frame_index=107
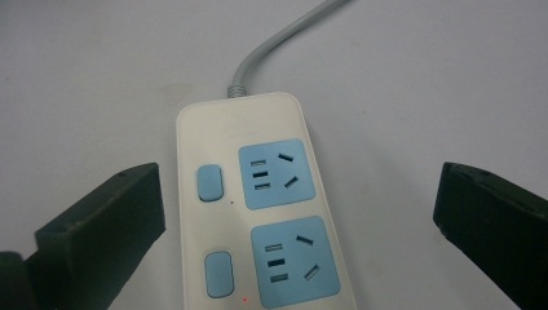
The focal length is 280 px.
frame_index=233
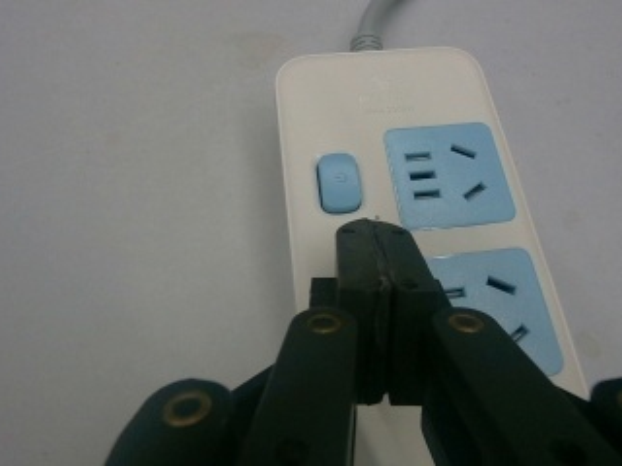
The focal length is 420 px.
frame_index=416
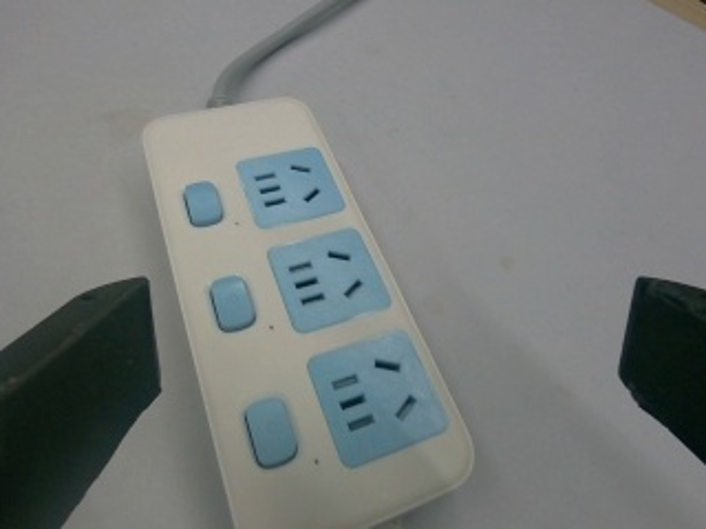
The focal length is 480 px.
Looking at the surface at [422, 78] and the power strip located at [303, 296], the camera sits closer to the power strip located at [303, 296].
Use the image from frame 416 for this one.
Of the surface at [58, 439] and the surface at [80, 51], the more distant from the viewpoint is the surface at [80, 51].
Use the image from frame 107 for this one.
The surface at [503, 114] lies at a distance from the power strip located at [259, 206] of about 18.4 centimetres.
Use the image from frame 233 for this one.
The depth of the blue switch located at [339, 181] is 12.0 centimetres.
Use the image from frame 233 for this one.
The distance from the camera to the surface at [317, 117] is 13.0 centimetres.
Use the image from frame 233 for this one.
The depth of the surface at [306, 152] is 12.6 centimetres.
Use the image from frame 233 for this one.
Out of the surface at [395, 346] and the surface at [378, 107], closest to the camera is the surface at [395, 346].
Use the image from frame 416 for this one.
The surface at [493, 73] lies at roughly 28.0 centimetres from the camera.
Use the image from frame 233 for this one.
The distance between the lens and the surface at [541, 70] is 17.3 centimetres.
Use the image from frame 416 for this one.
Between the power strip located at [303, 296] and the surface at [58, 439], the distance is 9.6 centimetres.
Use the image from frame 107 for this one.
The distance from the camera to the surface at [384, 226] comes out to 15.8 centimetres.
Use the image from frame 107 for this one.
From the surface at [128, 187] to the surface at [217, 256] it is 6.2 centimetres.
